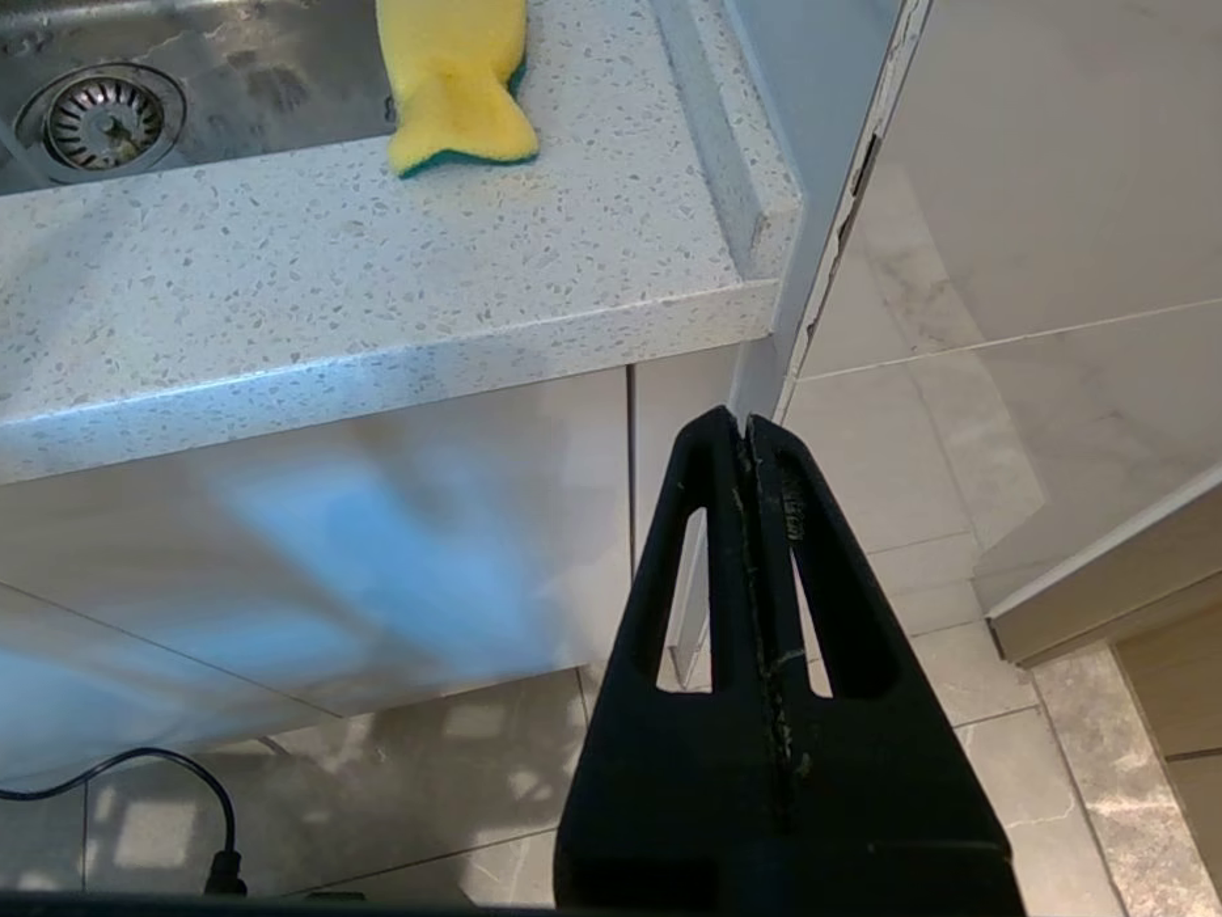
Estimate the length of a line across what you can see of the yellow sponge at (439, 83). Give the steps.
Actual size ≈ 4.8 cm
Edge pixels: (391, 88), (515, 77)
Size in the image = √((515 - 391)² + (88 - 77)²) = 124 px
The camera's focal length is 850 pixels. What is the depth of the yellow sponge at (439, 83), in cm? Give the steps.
Depth = focal length · actual size / size in the image = 850 · 4.8 / 124 = 32.9 cm
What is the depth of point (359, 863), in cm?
96.2
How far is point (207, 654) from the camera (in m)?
0.643
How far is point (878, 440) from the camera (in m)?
0.442
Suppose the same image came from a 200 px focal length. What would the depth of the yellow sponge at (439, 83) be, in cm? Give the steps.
Depth = focal length · actual size / size in the image = 200 · 4.8 / 124 = 7.7 cm
